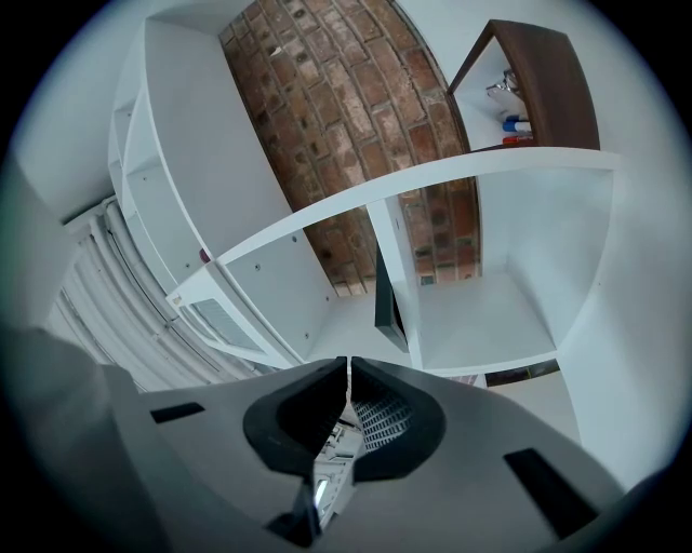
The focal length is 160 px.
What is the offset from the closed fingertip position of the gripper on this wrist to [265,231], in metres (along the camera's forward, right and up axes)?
(0.048, -0.078, 0.098)

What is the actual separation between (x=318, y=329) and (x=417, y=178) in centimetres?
37.5

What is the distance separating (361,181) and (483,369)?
1.493ft

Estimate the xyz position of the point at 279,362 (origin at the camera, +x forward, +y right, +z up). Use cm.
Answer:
(33.4, -15.9, -20.1)

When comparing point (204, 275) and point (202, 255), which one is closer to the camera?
point (204, 275)

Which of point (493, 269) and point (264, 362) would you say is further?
point (264, 362)

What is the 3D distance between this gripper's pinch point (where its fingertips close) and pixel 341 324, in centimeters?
29.3

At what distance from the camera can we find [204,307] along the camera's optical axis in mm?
320

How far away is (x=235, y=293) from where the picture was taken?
0.239 metres

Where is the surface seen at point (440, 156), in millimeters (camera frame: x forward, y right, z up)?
(285, 204, 264)

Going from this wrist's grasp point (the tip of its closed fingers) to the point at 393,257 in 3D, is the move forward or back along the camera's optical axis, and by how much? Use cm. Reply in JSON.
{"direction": "forward", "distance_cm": 2.6}

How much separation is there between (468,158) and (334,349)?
36.0 cm

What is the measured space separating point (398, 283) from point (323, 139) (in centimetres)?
40.3

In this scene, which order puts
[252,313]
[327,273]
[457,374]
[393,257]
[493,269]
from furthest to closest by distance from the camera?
[327,273], [493,269], [252,313], [457,374], [393,257]

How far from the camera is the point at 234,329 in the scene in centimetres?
33.0

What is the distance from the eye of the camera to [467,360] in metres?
0.204

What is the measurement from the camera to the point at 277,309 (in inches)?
11.45

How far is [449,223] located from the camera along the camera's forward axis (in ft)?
1.190

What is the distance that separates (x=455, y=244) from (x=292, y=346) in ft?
1.531

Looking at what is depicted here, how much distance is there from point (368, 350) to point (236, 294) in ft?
0.849

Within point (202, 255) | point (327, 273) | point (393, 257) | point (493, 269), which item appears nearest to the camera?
point (393, 257)

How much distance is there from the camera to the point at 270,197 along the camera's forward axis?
0.338 m

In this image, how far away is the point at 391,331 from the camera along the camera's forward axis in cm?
14.3

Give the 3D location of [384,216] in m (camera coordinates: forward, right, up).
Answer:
(0.116, 0.027, 0.044)

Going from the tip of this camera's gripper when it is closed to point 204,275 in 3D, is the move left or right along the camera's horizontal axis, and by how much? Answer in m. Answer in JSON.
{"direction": "left", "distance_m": 0.226}

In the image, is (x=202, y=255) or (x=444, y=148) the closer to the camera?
(x=444, y=148)

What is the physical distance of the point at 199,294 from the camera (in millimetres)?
273
